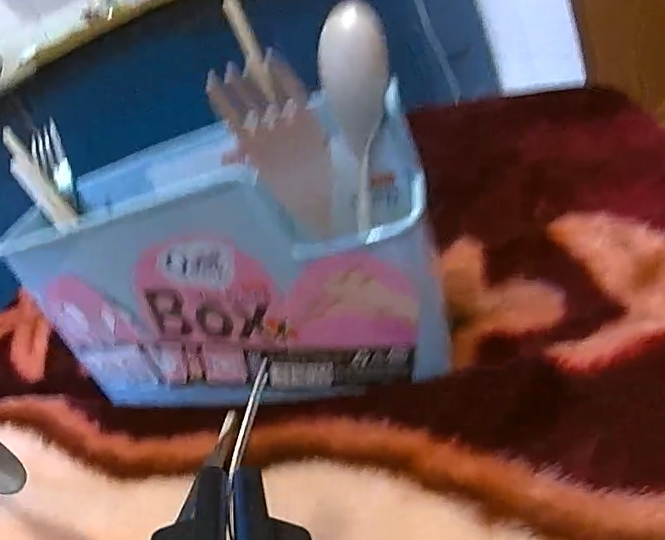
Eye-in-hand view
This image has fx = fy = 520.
Where in the image can you see the light blue utensil box? (Use "NOT_FOUND" if it's out of view.)
(x=222, y=287)
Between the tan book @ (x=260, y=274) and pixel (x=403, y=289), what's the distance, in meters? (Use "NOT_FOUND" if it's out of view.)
NOT_FOUND
What depth does the camera see pixel (x=208, y=144) at, in meters?
0.23 metres.
How far from the camera would you say pixel (x=633, y=487) is, in meters?
0.14 metres.
